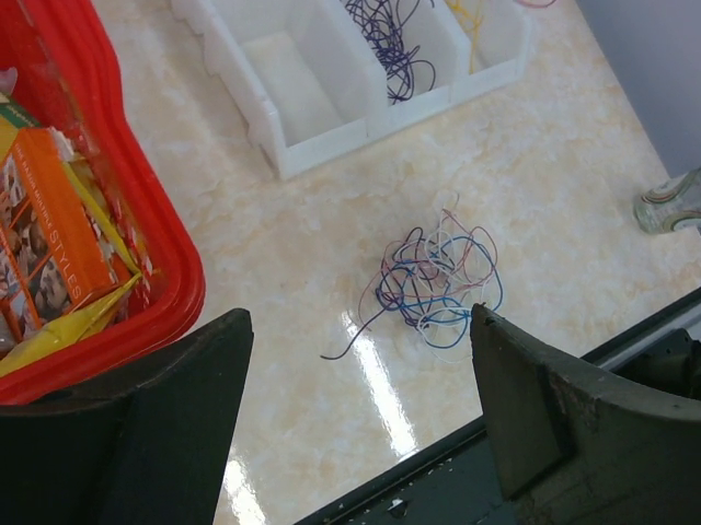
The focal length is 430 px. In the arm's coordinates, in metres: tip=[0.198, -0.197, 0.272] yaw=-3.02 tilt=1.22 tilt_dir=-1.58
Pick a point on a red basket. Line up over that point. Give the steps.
Red basket: pixel (55, 41)
Going straight down, the gripper lands at: (265, 371)
Gap right in the image: about -0.118 m
Gap up in the image: about 0.105 m
Image right, in the arm's axes = (cos(yaw), sin(yaw)) = (cos(-3.02), sin(-3.02)) = (-0.993, -0.121)
Image up, in the arm's axes = (-sin(yaw), cos(yaw)) = (0.121, -0.993)
Move = gap right * image right + gap up * image up = -0.118 * (-0.993, -0.121) + 0.105 * (0.121, -0.993) = (0.130, -0.090) m
Goal = tip + move = (0.198, -0.197) + (0.130, -0.090) = (0.328, -0.287) m
Distance to move = sqrt(0.130^2 + (-0.090)^2) = 0.158 m
Already lined up (within 0.02 m)? 0.158 >= 0.02, so no
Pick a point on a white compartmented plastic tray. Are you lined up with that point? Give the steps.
White compartmented plastic tray: pixel (305, 79)
Going straight down, the gripper lands at: (265, 371)
Gap right in the image: about 0.020 m
Gap up in the image: about 0.315 m
Image right, in the arm's axes = (cos(yaw), sin(yaw)) = (cos(-3.02), sin(-3.02)) = (-0.993, -0.121)
Image up, in the arm's axes = (-sin(yaw), cos(yaw)) = (0.121, -0.993)
Move = gap right * image right + gap up * image up = 0.020 * (-0.993, -0.121) + 0.315 * (0.121, -0.993) = (0.018, -0.315) m
Goal = tip + move = (0.198, -0.197) + (0.018, -0.315) = (0.216, -0.512) m
Distance to move = sqrt(0.018^2 + (-0.315)^2) = 0.316 m
Lined up (within 0.02 m)? 0.316 >= 0.02, so no
